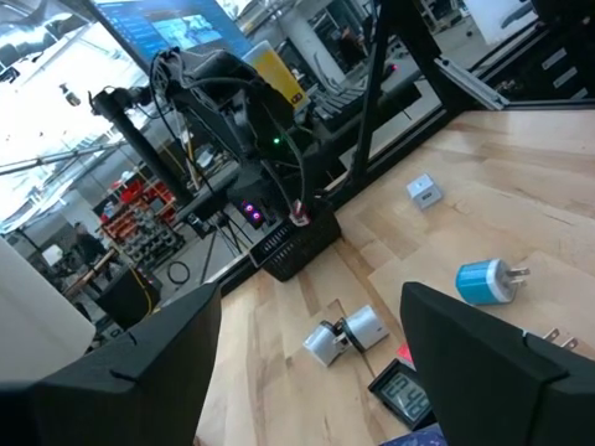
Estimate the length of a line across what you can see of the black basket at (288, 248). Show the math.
Real size ≈ 13.7 cm
Opposite edges: (264, 268), (332, 210)
Size in pixels = √((332 - 264)² + (268 - 210)²) = 89 px
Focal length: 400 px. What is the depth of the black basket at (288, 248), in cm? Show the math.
Distance = focal length · real size / size in pixels = 400 · 13.7 / 89 = 61.6 cm
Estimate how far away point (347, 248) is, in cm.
59.1
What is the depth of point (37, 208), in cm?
386.6
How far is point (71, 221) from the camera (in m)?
3.960
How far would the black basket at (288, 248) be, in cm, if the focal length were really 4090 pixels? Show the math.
Distance = focal length · real size / size in pixels = 4090 · 13.7 / 89 = 629.6 cm
